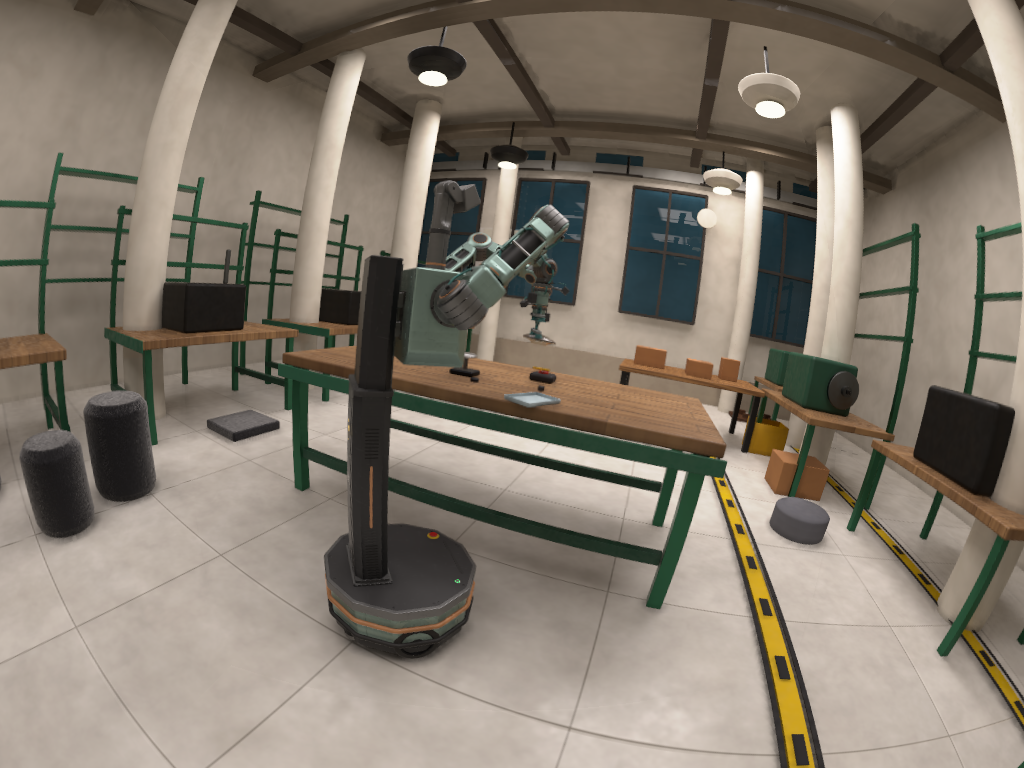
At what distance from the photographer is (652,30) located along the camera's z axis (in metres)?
3.191

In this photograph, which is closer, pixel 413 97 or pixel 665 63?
pixel 665 63

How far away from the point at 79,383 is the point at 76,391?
0.119 metres

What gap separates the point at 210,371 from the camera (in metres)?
4.556

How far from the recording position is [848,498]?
2.896 metres

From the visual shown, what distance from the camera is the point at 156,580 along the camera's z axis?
113.7 centimetres

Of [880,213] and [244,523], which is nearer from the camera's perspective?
[244,523]

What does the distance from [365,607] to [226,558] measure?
889 millimetres

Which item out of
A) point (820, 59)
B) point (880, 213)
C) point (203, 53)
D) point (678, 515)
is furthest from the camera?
point (880, 213)

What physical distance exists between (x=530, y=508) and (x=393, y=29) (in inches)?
192.00

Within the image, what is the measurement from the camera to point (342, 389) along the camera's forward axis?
1.902 m

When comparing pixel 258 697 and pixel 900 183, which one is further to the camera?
pixel 900 183

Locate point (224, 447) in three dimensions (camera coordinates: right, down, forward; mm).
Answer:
(-2114, 467, 2530)

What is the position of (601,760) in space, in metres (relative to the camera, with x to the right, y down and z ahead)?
(0.261, 1.097, 0.840)

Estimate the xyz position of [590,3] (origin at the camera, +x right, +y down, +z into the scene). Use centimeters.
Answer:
(71.6, -346.9, 262.0)

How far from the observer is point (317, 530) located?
185.9cm

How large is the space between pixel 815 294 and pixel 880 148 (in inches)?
109.44

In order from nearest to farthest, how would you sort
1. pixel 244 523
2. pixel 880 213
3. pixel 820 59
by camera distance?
pixel 244 523 < pixel 820 59 < pixel 880 213

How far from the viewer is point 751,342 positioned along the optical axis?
6592mm

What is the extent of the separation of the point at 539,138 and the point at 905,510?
8082 millimetres

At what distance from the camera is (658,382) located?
281.49 inches

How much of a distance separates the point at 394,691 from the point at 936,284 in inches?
258.51

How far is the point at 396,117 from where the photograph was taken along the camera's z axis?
5783 mm
